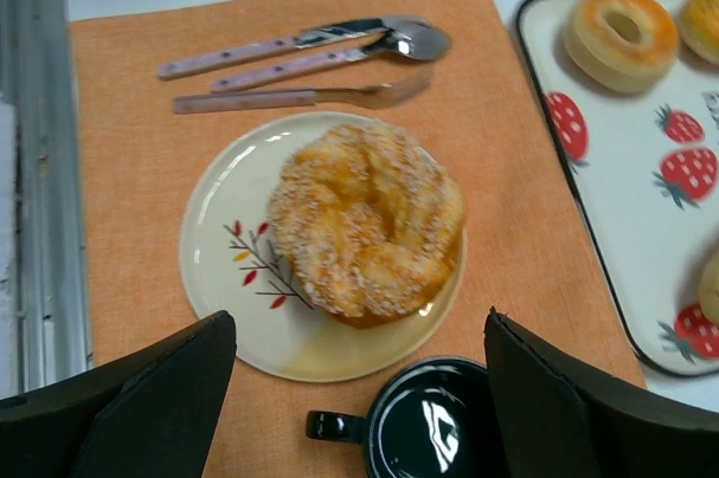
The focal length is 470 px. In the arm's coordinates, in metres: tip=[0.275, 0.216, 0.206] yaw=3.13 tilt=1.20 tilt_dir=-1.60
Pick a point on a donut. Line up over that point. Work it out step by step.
Donut: pixel (367, 214)
Going straight down, the gripper lands at: (352, 376)
Error right in the picture ~ 0.006 m
Error up in the picture ~ 0.097 m
Picture right, in the arm's axes = (cos(yaw), sin(yaw)) = (cos(3.13), sin(3.13)) = (-1.000, 0.012)
Picture up, in the arm's axes = (-sin(yaw), cos(yaw)) = (-0.012, -1.000)
Move = error right * picture right + error up * picture up = 0.006 * (-1.000, 0.012) + 0.097 * (-0.012, -1.000) = (-0.007, -0.097) m
Target = tip + move = (0.275, 0.216) + (-0.007, -0.097) = (0.268, 0.119) m
Distance to move = sqrt((-0.007)**2 + (-0.097)**2) = 0.097 m
Already lined up (within 0.02 m)? 0.097 >= 0.02, so no
